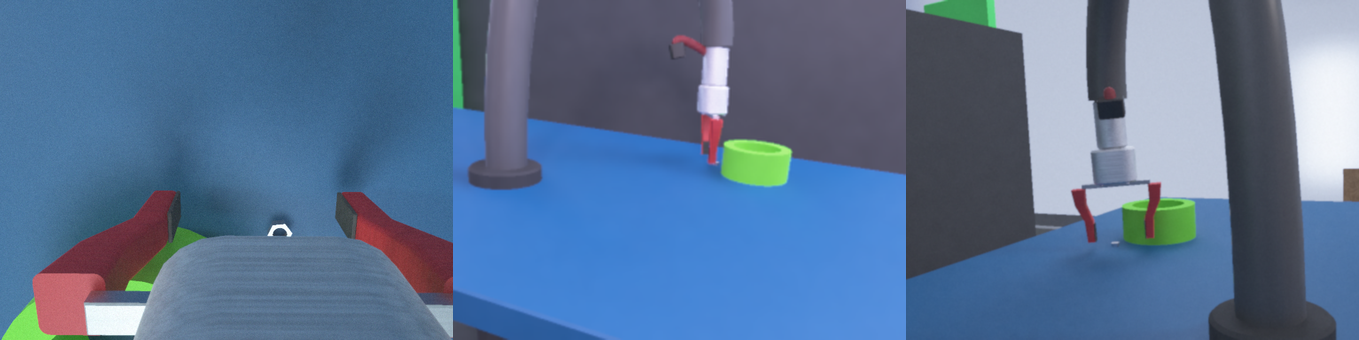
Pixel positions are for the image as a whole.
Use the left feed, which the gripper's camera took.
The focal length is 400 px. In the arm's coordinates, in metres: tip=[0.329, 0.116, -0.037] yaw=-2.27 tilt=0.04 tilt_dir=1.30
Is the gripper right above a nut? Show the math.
Nut: at (279, 225)
Going straight down, the gripper lands at: (257, 193)
Offset right in the picture: about 0.010 m
Offset up in the picture: about -0.013 m
Picture right, in the arm's axes = (cos(yaw), sin(yaw)) = (cos(-2.27), sin(-2.27)) = (-0.644, -0.765)
Picture up, in the arm's axes = (-sin(yaw), cos(yaw)) = (0.765, -0.644)
Move = offset right * picture right + offset up * picture up = 0.010 * (-0.644, -0.765) + (-0.013) * (0.765, -0.644) = (-0.016, 0.001) m
New position = tip + move = (0.329, 0.116) + (-0.016, 0.001) = (0.313, 0.117) m
Distance to move = sqrt((-0.016)^2 + 0.001^2) = 0.016 m
Lined up (within 0.02 m)? 0.016 < 0.02, so yes
